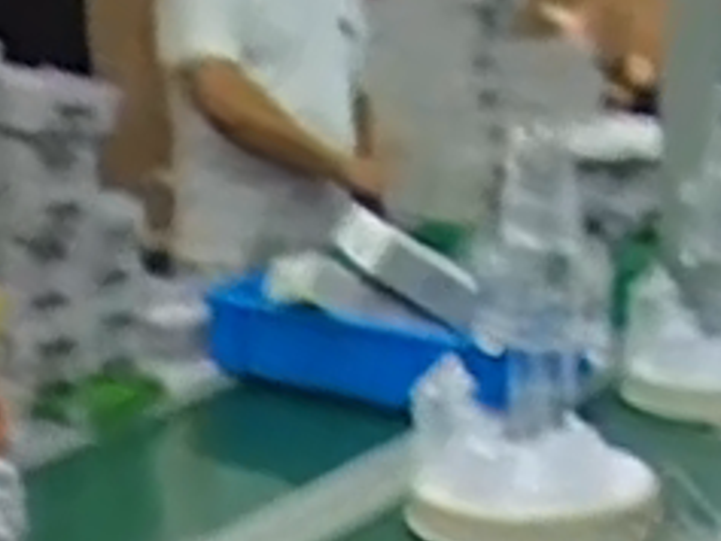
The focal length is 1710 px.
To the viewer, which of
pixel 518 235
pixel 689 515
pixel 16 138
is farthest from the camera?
pixel 16 138

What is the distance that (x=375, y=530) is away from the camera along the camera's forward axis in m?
1.478

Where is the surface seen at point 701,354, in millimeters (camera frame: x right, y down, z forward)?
(354, 86, 1755)

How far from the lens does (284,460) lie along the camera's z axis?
1.905 m

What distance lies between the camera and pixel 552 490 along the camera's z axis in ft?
4.521

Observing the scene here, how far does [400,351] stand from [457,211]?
3.801 feet

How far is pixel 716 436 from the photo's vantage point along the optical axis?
1.791m

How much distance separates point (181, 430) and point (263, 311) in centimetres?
16.6

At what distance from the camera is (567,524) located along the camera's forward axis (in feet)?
4.509

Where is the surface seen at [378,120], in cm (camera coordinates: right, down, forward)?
(3.0, -23.7, 272.7)

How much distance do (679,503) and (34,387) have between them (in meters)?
0.838

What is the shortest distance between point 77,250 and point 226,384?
0.232m

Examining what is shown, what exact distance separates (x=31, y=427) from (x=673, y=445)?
0.672 meters

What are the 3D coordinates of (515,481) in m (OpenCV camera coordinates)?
(0.126, 0.172, 1.379)

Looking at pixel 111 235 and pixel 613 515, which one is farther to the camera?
pixel 111 235

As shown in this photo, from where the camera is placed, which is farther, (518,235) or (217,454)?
(217,454)

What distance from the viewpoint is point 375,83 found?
2.639 metres

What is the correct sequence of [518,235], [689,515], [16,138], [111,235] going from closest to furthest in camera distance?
1. [689,515]
2. [518,235]
3. [16,138]
4. [111,235]

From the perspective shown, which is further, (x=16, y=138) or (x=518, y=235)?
(x=16, y=138)

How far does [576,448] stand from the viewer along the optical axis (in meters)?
1.374

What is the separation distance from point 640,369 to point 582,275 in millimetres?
404

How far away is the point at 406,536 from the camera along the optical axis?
147.8 cm

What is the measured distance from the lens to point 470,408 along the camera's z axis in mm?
1415
